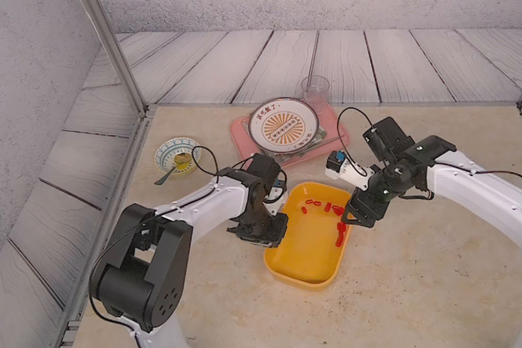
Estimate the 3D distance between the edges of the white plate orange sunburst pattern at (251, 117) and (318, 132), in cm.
20.2
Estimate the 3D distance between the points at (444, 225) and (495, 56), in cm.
51.5
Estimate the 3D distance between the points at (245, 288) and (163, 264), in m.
0.443
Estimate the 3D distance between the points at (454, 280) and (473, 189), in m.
0.432
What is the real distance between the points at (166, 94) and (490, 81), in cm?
97.7
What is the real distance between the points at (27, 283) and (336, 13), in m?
0.895
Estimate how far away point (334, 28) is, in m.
1.081
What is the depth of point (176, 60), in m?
1.154
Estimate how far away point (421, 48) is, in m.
1.134
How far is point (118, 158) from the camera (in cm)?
116.8
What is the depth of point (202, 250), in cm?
94.1
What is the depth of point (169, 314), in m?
0.509
